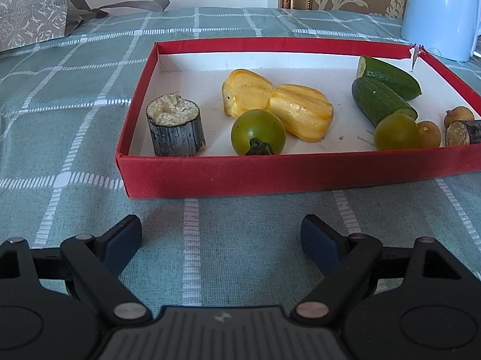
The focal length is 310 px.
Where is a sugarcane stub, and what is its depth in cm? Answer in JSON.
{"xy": [176, 128], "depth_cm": 18.8}
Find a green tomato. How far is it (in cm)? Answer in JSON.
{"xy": [258, 132], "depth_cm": 18.7}
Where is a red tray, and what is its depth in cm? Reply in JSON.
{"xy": [309, 174], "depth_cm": 17.1}
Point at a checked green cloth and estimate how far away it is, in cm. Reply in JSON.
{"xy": [18, 159], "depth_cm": 20.7}
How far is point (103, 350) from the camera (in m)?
0.047
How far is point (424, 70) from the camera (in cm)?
30.8
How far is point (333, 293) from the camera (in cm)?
6.5
